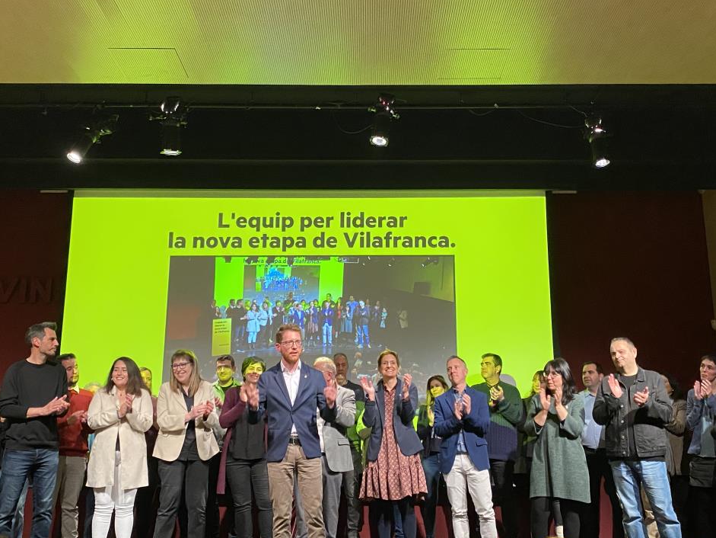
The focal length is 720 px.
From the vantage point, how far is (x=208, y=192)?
7553 mm

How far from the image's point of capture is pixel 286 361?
4439 millimetres

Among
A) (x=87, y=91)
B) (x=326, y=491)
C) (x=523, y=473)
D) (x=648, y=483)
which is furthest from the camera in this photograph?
(x=87, y=91)

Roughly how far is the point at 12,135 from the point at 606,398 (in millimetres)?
6404

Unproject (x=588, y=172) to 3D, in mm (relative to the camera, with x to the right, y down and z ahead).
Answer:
(2452, -1024, 7609)

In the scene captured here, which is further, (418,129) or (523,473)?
(418,129)

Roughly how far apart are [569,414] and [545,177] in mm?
3211

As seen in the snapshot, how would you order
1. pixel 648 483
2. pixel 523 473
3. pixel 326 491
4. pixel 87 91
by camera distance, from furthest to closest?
pixel 87 91 → pixel 523 473 → pixel 326 491 → pixel 648 483

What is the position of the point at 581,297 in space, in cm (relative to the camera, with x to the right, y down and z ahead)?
(243, 31, 778)

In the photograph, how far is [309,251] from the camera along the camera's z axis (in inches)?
287

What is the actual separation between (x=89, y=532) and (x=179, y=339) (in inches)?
77.1

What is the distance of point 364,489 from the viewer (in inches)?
213

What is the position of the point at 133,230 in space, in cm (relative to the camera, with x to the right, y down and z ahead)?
(-227, -39, 728)

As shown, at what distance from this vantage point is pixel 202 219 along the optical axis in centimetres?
739

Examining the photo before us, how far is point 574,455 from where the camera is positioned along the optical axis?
5143 mm

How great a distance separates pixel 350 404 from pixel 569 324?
11.7 ft

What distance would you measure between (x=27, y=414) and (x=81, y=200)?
3.19 metres

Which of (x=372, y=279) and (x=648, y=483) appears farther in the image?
(x=372, y=279)

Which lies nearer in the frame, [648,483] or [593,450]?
[648,483]

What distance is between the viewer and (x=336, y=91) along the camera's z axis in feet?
24.7

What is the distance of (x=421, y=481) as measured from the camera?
5.36 m

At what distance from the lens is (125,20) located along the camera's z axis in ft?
19.1

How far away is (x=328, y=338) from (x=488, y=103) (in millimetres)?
3045
